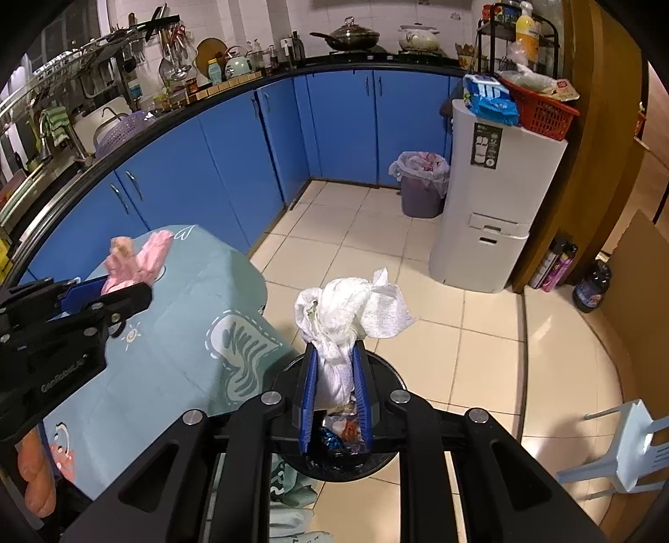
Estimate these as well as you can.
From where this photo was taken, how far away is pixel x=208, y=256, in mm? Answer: approximately 382 mm
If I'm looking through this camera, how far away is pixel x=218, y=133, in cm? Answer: approximately 80.7 cm
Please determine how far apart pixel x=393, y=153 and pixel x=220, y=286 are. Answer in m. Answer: approximately 1.302 m
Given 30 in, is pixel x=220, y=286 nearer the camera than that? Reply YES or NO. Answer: YES
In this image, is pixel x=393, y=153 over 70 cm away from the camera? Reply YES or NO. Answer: YES
